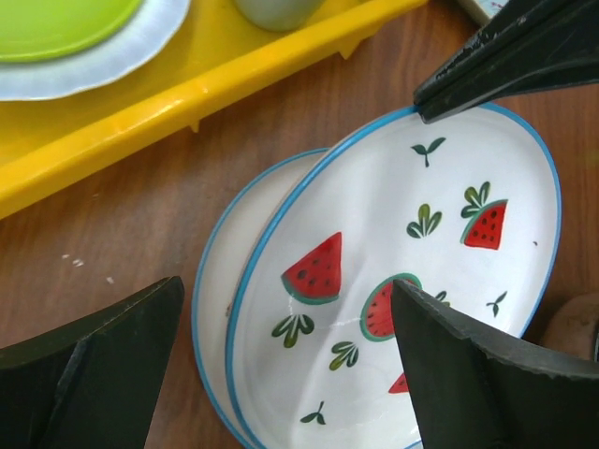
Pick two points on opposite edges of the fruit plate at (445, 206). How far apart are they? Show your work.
Real size: about 19.8 cm
Edges: (244, 431), (533, 129)
Apparent size = sqrt((533 - 244)^2 + (431 - 129)^2) = 418 px
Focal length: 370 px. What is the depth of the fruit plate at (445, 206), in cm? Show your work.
Distance = focal length * real size / apparent size = 370 * 19.8 / 418 = 17.5 cm
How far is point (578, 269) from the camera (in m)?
0.324
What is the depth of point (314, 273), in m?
0.159
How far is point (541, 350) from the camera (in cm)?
8.1
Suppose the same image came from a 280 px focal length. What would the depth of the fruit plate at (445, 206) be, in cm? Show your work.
Distance = focal length * real size / apparent size = 280 * 19.8 / 418 = 13.3 cm
